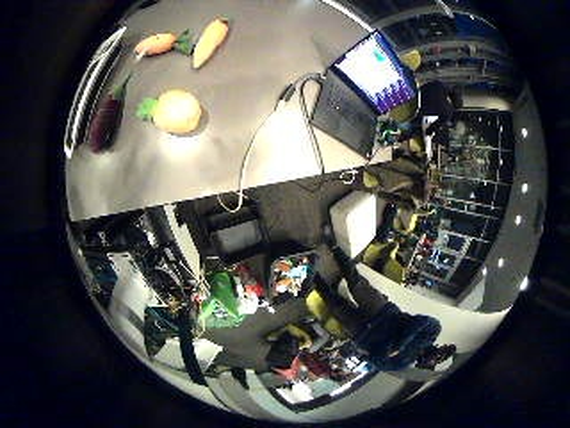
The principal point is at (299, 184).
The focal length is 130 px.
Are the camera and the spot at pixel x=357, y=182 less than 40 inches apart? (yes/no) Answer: no
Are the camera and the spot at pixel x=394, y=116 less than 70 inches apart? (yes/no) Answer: yes
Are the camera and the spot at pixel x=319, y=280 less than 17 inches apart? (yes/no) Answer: no
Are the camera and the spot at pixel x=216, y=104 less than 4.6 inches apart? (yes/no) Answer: no
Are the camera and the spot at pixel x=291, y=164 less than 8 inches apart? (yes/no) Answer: no
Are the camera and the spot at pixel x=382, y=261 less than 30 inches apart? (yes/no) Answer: no
